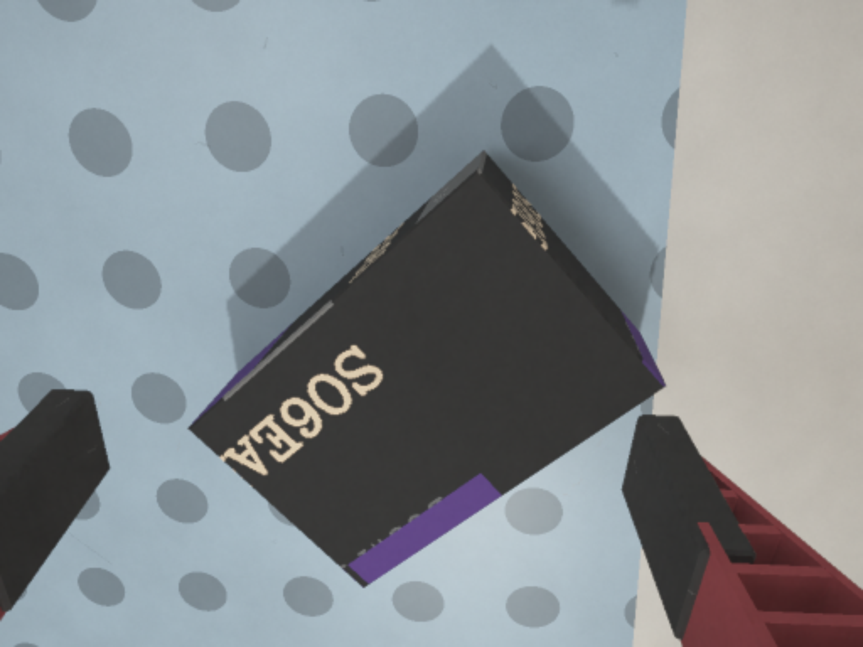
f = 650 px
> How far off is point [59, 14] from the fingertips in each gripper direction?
left 4.5 inches, up 2.6 inches, forward 5.6 inches
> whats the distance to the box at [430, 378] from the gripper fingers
around 3.4 inches
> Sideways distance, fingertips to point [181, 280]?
left 3.4 inches
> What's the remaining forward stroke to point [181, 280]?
around 5.2 inches
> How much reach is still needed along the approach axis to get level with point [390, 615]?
around 4.3 inches
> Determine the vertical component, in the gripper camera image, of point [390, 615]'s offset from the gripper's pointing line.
down 7.2 inches
